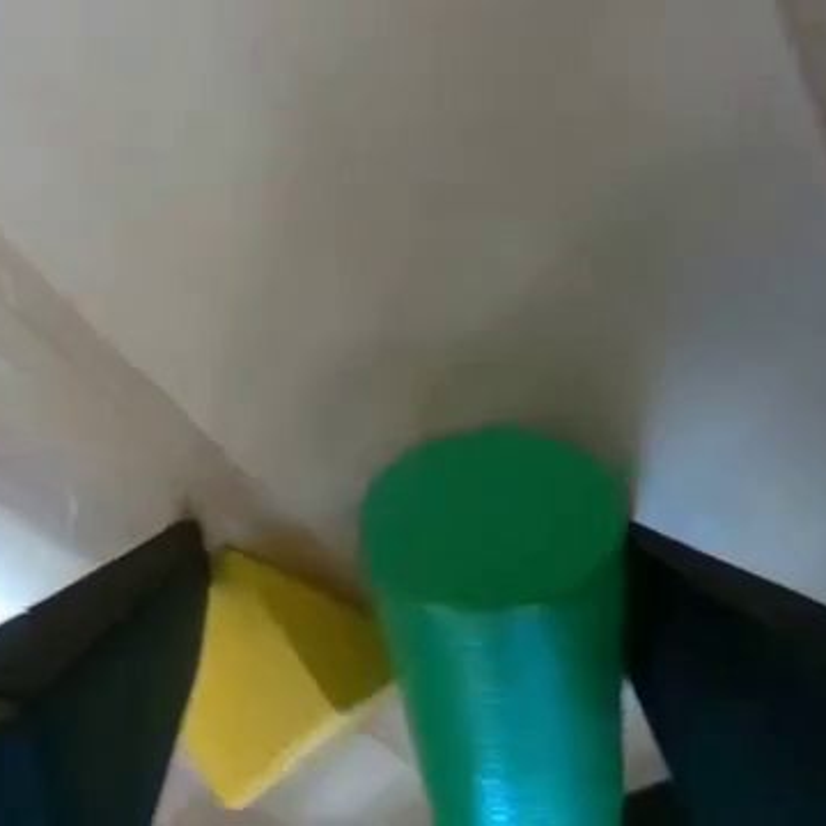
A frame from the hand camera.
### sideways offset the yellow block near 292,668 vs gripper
1.7 centimeters to the left, approximately.

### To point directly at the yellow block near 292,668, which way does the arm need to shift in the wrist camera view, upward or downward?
Direction: down.

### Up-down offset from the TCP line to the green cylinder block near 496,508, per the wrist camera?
Around 1.7 centimeters up, I think.

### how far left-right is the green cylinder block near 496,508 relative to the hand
Roughly 0.7 centimeters to the right for the green cylinder block near 496,508.

